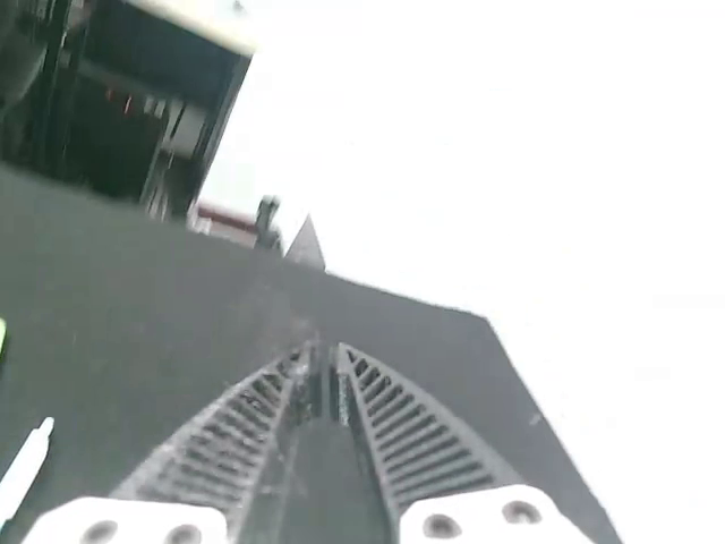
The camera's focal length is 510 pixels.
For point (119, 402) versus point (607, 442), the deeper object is point (607, 442).
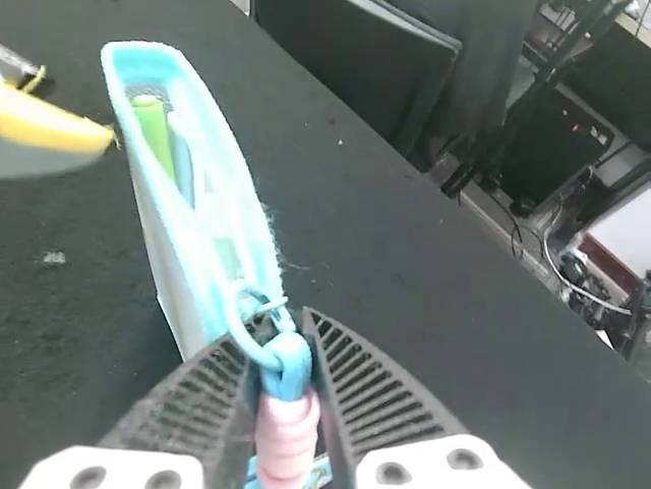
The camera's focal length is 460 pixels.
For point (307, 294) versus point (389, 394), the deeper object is point (307, 294).
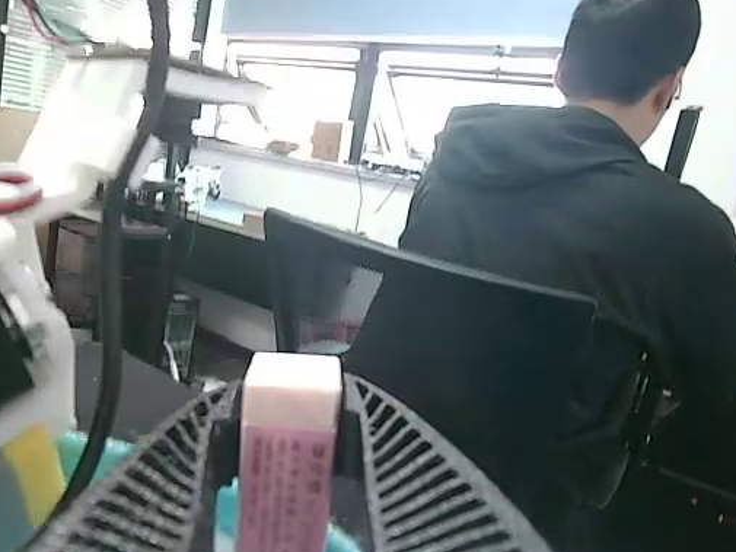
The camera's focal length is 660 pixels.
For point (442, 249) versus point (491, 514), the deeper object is point (442, 249).
